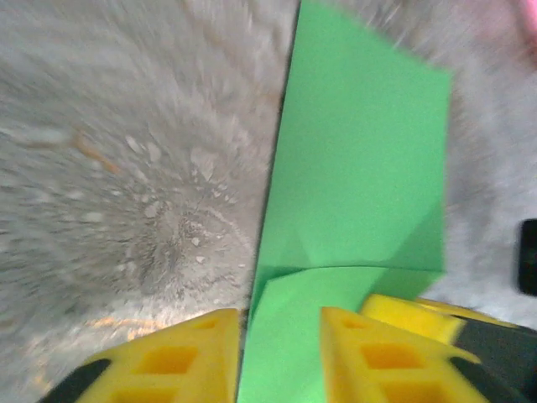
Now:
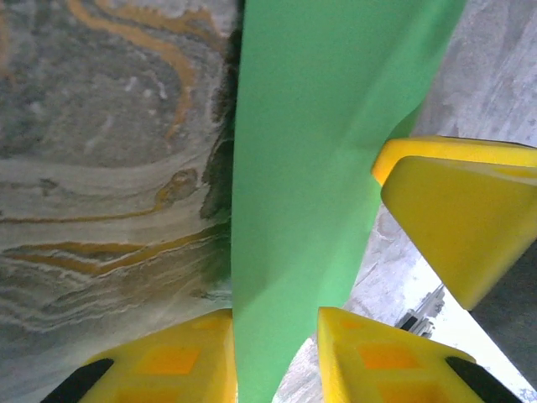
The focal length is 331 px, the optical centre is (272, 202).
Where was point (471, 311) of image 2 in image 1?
out of view
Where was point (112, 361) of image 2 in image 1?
on the gripper
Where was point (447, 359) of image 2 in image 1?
on the gripper
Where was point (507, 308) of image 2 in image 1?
out of view
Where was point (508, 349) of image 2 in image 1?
out of view
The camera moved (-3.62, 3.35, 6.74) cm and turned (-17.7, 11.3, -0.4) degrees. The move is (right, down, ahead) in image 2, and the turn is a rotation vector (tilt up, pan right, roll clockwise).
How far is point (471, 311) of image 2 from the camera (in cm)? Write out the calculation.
In image 1: out of view, so can't triangulate
Estimated depth ≈ 8.1 cm
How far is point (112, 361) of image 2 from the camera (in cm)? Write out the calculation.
In image 1: it moves with the camera, so can't triangulate
Estimated depth ≈ 6.3 cm
